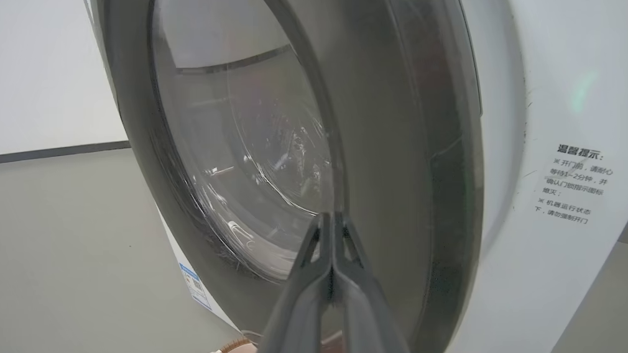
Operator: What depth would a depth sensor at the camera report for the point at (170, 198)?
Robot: 41.7 centimeters
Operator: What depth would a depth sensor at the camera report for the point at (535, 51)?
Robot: 16.3 centimeters
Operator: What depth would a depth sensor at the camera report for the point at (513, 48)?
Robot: 17.6 centimeters
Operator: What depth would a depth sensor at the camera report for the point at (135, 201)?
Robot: 109.6 centimeters
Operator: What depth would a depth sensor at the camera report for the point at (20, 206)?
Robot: 108.0 centimeters
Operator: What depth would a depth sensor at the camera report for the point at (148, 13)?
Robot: 28.6 centimeters
